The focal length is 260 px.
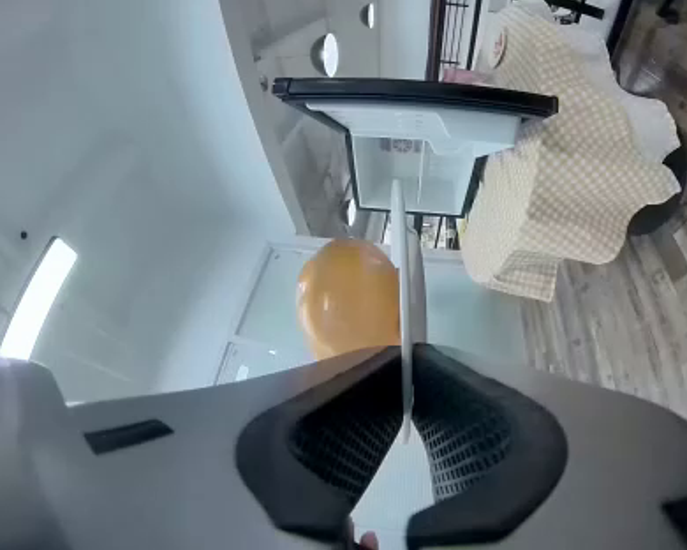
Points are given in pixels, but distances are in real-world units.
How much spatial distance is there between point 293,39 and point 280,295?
303.0 centimetres

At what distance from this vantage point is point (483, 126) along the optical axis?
363 mm

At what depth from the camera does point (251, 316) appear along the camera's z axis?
2.526 m

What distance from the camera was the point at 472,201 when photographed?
91.8 cm

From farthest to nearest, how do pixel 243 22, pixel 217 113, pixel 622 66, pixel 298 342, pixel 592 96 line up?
pixel 298 342 > pixel 217 113 > pixel 243 22 > pixel 622 66 > pixel 592 96

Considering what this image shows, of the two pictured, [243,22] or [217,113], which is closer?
[243,22]

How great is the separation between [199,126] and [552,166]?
2360 mm

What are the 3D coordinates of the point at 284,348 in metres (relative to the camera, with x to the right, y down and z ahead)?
(-0.502, 0.618, 2.344)

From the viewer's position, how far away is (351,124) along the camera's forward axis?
614mm

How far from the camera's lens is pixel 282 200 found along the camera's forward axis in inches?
95.23

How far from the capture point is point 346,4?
234.7cm

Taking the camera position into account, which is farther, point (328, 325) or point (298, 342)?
point (298, 342)

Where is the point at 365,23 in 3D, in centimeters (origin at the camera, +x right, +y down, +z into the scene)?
(9.2, -318.3, 251.2)

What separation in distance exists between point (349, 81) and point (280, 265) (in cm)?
246.9

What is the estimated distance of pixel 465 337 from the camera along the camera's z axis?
6.739 ft

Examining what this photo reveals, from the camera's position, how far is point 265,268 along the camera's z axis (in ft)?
8.984

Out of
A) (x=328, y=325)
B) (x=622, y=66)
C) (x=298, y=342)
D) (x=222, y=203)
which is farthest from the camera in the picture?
(x=222, y=203)

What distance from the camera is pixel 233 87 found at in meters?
1.484

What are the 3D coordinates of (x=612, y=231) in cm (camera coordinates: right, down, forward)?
(62.4, -7.0, 42.3)

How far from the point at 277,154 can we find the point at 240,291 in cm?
132.4

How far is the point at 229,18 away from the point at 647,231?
2362 millimetres

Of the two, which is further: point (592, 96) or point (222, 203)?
point (222, 203)

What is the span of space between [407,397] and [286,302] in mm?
2492
